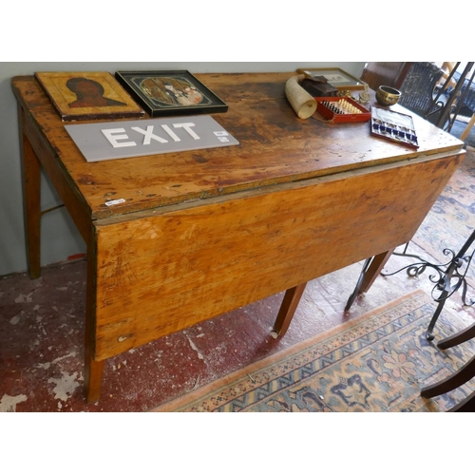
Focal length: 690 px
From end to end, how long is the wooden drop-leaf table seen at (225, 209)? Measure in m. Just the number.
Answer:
1.42
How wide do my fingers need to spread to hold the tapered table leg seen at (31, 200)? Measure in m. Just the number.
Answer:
0.06
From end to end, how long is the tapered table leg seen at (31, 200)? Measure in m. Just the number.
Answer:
0.65
